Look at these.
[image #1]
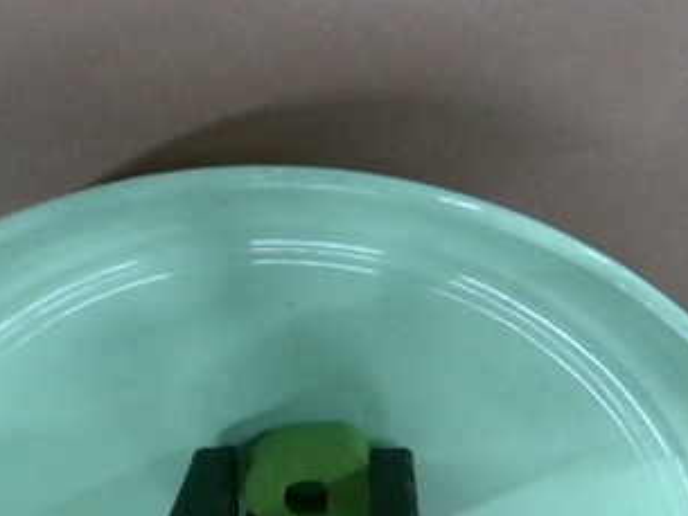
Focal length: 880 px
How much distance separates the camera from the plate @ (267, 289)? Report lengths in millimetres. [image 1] About 150 millimeters
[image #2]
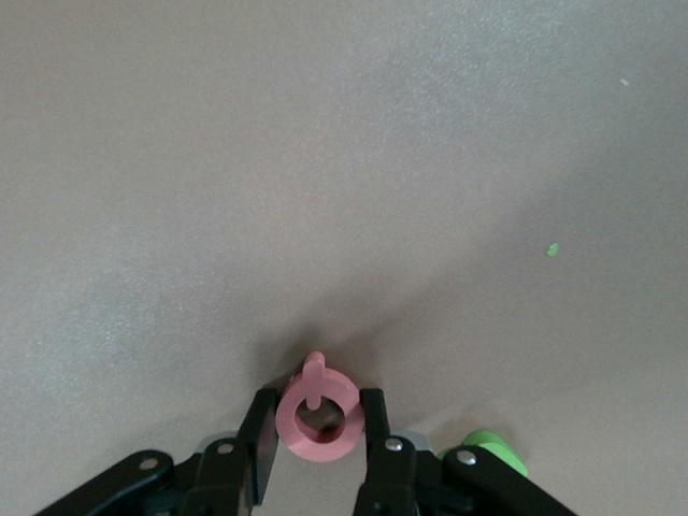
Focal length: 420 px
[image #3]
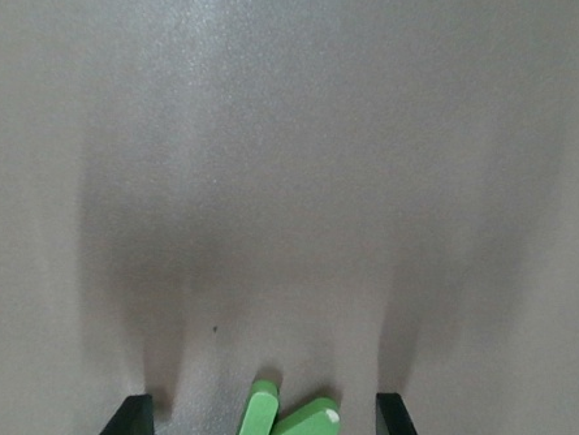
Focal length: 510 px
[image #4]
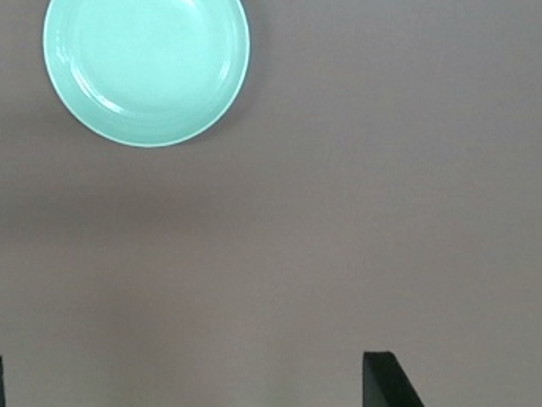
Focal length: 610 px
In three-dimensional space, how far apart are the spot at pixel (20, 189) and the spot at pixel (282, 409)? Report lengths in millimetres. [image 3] About 107 millimeters
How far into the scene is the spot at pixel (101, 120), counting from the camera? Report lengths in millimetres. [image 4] About 590 millimeters
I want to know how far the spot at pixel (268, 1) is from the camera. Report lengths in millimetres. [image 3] About 150 millimeters
